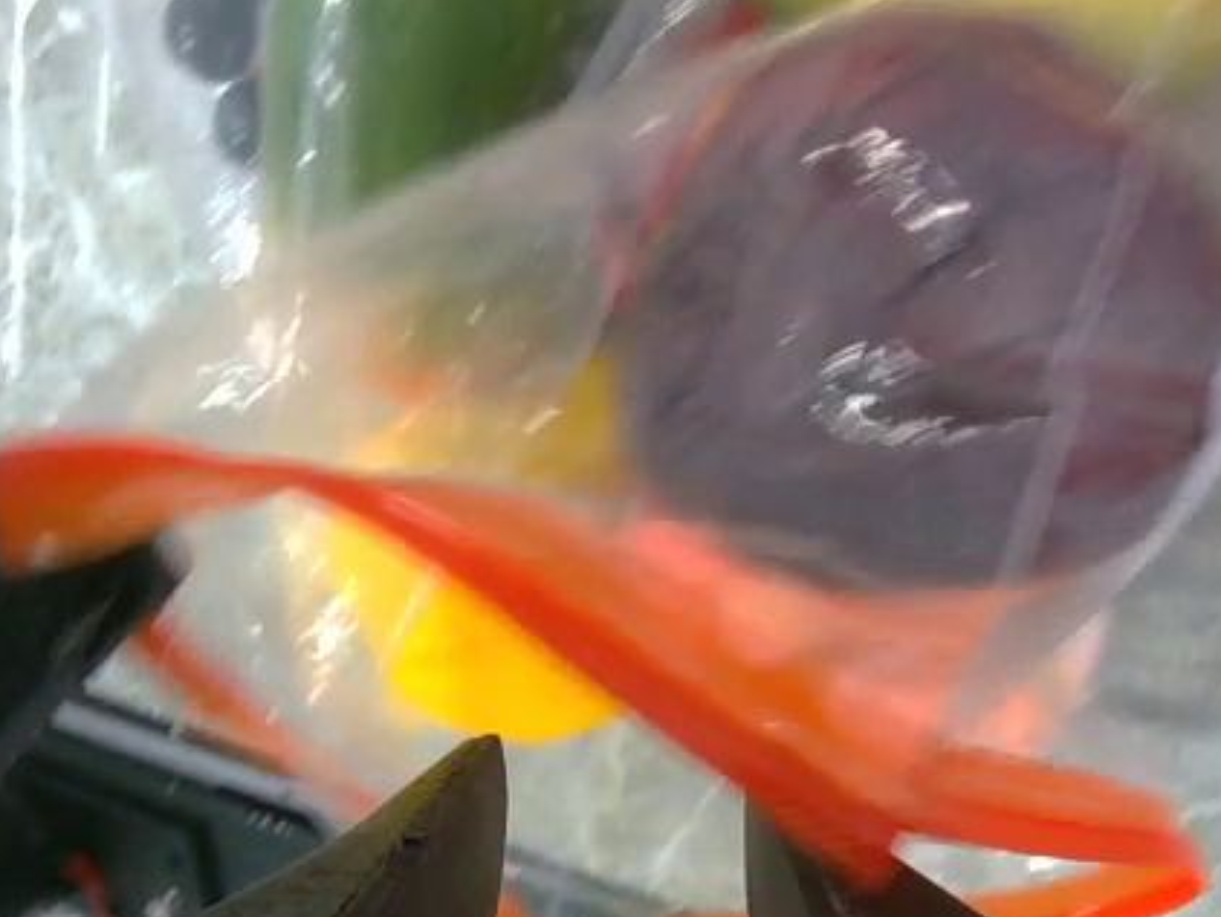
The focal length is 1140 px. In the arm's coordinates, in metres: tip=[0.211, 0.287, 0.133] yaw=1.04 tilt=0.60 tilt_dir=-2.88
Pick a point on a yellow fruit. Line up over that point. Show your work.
Yellow fruit: pixel (1167, 13)
Spot straight below the gripper: (884, 487)
Offset right in the picture ≈ 0.042 m
Offset up in the picture ≈ 0.091 m
Picture right, in the arm's axes = (cos(yaw), sin(yaw)) = (cos(1.04), sin(1.04)) = (0.506, 0.862)
Picture up, in the arm's axes = (-sin(yaw), cos(yaw)) = (-0.862, 0.506)
Move = offset right * picture right + offset up * picture up = 0.042 * (0.506, 0.862) + 0.091 * (-0.862, 0.506) = (-0.057, 0.082) m
Goal = tip + move = (0.211, 0.287) + (-0.057, 0.082) = (0.154, 0.369) m
Distance to move = sqrt((-0.057)^2 + 0.082^2) = 0.100 m
Lined up to begin with (within 0.02 m)? 0.100 >= 0.02, so no
